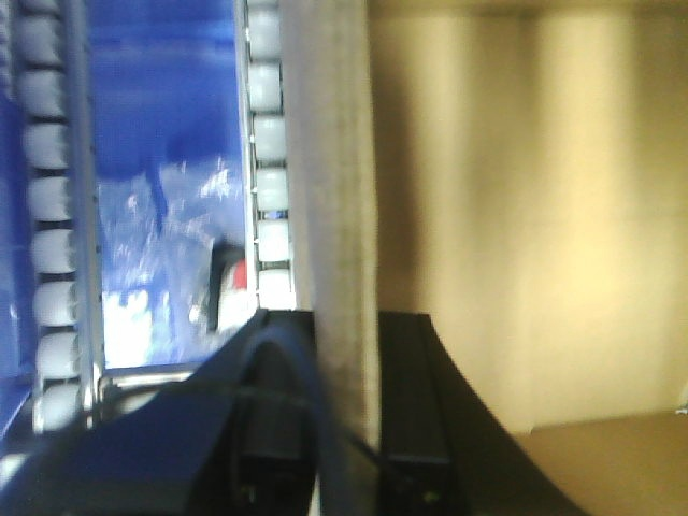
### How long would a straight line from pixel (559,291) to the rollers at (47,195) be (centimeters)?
35.2cm

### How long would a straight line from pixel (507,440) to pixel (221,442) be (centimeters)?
4.1cm

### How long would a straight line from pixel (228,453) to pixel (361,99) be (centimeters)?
5.3cm

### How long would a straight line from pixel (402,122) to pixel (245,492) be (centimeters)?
26.2cm

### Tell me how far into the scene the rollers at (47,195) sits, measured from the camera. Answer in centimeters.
38.3cm

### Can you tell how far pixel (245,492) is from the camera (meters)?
0.082m

